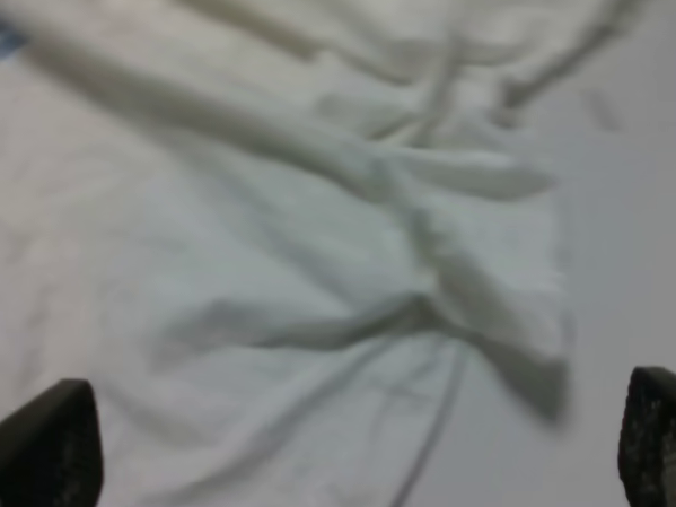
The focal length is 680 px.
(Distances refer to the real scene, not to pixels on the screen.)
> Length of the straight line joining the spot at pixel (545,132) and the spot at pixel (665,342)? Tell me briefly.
That's roughly 0.144 meters.
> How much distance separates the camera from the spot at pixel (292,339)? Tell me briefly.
The spot at pixel (292,339) sits about 0.386 meters away.
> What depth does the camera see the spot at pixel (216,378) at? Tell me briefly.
It's roughly 0.385 meters from the lens.
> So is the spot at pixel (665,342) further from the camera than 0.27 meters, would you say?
yes
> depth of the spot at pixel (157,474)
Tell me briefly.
That's 0.366 meters.
